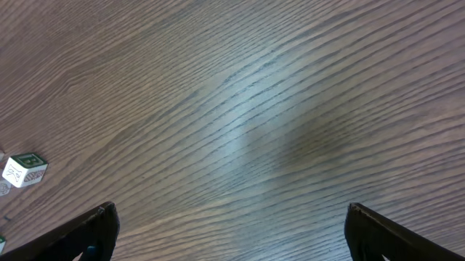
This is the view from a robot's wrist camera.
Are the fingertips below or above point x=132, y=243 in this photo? Above.
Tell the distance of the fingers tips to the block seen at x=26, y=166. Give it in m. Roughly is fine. 0.33m.
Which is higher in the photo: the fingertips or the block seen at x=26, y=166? The block seen at x=26, y=166.
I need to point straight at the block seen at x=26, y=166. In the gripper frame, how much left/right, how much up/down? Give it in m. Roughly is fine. Left 0.26m; down 0.09m.
